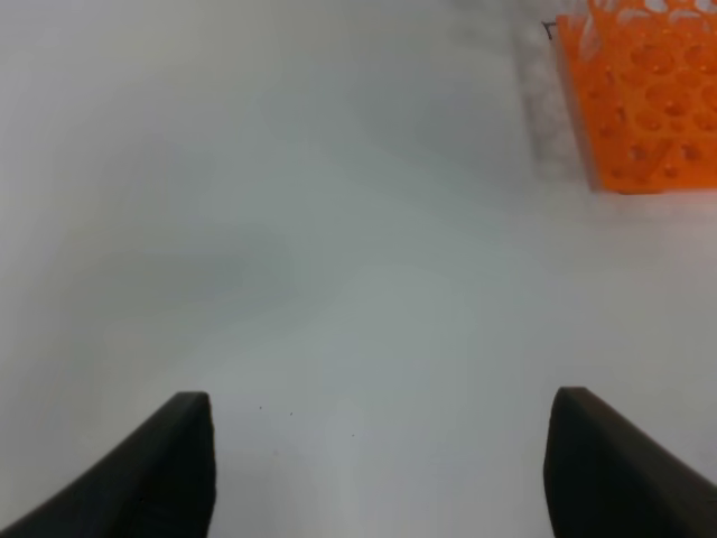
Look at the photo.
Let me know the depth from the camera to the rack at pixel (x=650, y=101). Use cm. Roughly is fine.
The depth is 42 centimeters.
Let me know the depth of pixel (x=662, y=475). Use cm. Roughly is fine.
The depth is 10 centimeters.
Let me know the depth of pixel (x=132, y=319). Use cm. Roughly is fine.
The depth is 38 centimeters.
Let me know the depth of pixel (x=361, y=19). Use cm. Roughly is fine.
The depth is 57 centimeters.
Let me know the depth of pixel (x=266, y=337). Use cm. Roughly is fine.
The depth is 38 centimeters.
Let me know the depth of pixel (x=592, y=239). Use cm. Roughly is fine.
The depth is 43 centimeters.
